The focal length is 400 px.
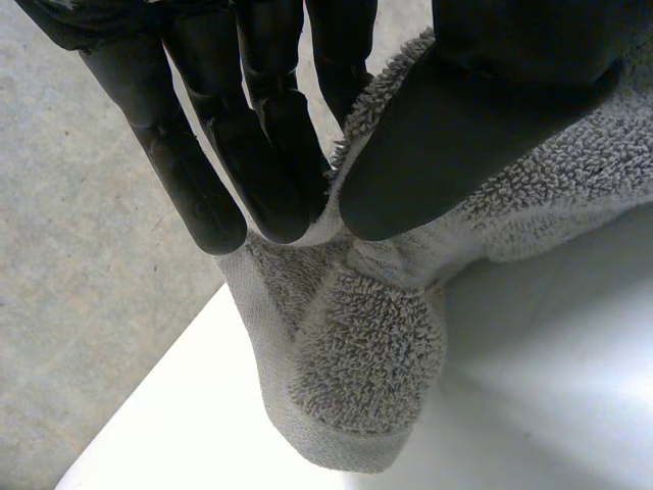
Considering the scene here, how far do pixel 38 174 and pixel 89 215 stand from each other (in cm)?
8.3

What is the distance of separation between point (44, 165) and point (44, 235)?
0.320ft

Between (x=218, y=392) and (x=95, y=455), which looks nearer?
(x=218, y=392)

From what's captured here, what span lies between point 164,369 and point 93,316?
0.439 feet

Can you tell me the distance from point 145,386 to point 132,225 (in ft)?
0.806

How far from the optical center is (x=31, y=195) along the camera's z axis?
55.2 cm

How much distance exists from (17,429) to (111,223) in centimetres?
31.8

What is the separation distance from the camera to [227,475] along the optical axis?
0.990ft

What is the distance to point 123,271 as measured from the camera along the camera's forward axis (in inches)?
24.06

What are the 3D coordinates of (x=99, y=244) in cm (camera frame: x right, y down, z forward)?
(-34.0, -0.6, 59.4)

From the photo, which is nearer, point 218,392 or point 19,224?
point 218,392

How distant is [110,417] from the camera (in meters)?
0.614

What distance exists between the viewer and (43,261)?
0.563 meters

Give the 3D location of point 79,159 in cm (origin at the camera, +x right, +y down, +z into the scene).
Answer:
(-35.9, -12.8, 57.5)

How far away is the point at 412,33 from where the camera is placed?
82.7 cm

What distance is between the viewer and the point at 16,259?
54.9cm

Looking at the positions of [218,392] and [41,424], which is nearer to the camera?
[218,392]

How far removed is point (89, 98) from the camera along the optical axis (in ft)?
1.889

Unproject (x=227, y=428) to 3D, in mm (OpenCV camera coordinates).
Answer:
(-88, 159, 351)

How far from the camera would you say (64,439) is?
1.934 feet

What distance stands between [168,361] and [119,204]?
24.9 cm
